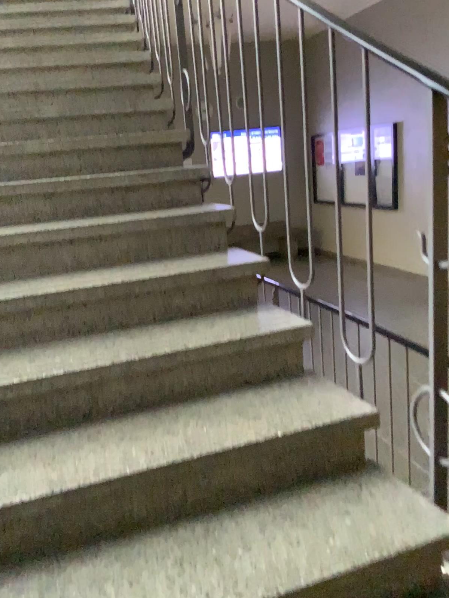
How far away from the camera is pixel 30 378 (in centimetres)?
153

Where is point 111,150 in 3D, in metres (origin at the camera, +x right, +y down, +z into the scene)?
(-0.51, -0.67, 2.67)

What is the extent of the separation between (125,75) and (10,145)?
0.93 metres

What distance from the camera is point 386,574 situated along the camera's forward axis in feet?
4.15

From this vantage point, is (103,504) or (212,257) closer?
(103,504)

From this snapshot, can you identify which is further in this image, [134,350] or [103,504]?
[134,350]

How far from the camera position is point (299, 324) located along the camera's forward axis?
1.81 m

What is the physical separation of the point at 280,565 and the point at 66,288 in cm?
106

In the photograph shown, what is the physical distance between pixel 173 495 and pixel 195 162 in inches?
60.6

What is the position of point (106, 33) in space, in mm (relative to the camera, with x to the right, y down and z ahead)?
(-769, -1727, 3818)

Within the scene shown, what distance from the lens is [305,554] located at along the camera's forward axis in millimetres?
1263

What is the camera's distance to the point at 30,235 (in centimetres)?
204

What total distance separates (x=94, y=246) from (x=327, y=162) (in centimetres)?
90

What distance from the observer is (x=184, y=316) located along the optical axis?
1930mm

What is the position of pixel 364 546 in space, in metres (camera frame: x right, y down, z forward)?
(0.29, 0.52, 1.27)

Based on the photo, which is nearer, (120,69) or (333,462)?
(333,462)

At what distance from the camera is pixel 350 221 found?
62.9 inches

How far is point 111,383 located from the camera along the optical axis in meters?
1.58

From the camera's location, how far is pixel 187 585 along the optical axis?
1192mm

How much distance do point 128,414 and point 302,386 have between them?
52cm

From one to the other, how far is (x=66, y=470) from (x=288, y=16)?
1.41 meters

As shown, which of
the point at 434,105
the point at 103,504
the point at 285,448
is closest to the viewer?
the point at 434,105

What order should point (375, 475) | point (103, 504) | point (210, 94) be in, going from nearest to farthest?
1. point (103, 504)
2. point (375, 475)
3. point (210, 94)
